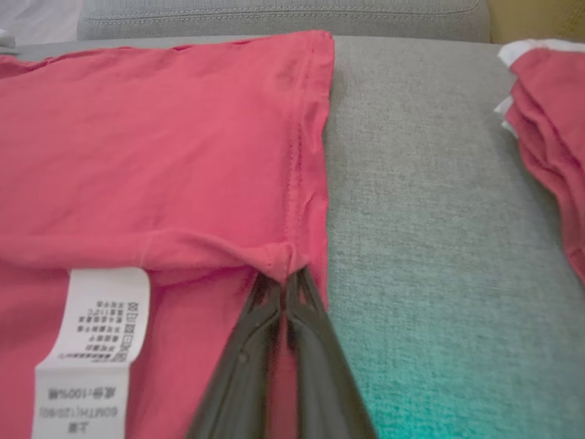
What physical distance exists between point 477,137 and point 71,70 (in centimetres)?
24.5

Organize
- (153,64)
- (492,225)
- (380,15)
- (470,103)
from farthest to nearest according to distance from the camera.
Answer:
1. (380,15)
2. (153,64)
3. (470,103)
4. (492,225)

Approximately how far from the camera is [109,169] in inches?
5.20

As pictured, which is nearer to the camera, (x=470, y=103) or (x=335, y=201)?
(x=335, y=201)

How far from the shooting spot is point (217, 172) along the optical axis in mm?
127

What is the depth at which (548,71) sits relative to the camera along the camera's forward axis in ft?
0.41

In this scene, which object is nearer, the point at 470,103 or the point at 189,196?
the point at 189,196

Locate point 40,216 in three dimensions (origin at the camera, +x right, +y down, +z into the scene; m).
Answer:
(-0.102, -0.001, 0.116)

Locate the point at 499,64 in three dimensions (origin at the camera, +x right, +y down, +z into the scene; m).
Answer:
(0.133, -0.099, 0.201)

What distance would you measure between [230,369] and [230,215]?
63mm

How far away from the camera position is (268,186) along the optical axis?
11.9cm

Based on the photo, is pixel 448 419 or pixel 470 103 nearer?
pixel 448 419

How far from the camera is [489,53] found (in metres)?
0.21

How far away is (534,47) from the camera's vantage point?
0.13m

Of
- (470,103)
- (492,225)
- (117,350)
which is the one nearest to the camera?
(117,350)

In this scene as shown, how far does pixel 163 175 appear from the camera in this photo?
0.420 feet

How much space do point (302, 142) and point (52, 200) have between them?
0.11 meters

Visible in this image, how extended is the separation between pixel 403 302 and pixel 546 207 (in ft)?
0.25

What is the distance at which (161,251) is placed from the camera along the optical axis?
0.09 m

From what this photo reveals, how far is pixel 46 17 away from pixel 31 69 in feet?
5.02

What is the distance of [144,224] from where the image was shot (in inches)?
4.40

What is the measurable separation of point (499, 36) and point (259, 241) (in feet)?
1.47

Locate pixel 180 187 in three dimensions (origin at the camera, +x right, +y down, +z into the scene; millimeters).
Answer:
(-46, -13, 123)
